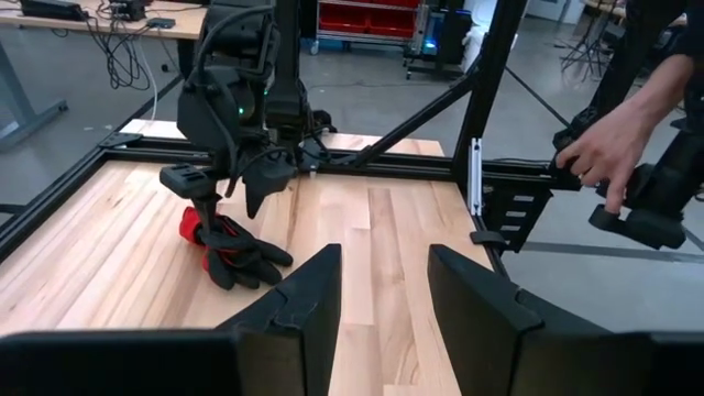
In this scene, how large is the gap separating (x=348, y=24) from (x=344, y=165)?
4.167 metres

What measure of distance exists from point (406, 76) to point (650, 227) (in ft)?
12.350

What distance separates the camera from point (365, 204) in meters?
0.680

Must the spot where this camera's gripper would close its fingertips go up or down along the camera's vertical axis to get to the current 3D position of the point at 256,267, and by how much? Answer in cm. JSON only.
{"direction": "down", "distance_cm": 7.4}

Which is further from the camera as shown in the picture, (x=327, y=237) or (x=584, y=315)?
(x=584, y=315)

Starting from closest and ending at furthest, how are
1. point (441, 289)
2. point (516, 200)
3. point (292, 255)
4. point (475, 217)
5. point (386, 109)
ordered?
point (441, 289)
point (292, 255)
point (475, 217)
point (516, 200)
point (386, 109)

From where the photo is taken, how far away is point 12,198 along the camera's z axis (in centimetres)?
186.3

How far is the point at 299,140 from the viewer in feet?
2.380

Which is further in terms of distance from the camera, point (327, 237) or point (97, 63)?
point (97, 63)

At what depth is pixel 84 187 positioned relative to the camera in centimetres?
63.7

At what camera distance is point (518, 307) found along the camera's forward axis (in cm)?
6.6

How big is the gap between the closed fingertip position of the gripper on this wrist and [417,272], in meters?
0.463

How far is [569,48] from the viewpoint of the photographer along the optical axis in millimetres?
5134

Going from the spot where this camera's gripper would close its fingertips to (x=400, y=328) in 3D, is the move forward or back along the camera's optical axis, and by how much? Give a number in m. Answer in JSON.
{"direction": "forward", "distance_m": 0.363}

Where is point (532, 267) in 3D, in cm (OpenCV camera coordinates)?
(89.7, 33.5, 178.5)

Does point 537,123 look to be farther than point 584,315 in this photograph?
Yes

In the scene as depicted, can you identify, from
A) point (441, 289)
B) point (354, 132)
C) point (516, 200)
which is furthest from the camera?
point (354, 132)

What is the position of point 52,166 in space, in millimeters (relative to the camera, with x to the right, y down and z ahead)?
(-1813, -208, 2109)

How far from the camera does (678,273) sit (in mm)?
1863

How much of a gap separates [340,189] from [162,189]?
1.091ft

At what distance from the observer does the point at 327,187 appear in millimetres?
710

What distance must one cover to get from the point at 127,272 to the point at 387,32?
4550mm

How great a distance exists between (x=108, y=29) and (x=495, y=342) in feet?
7.364

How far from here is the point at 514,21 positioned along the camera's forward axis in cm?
57.8

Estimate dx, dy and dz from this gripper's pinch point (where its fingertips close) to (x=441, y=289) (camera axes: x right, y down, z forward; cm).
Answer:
(1.2, 0.4, -1.7)

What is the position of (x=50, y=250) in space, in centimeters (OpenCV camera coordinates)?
(-44.9, 7.2, 51.8)

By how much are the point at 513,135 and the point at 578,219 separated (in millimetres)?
1102
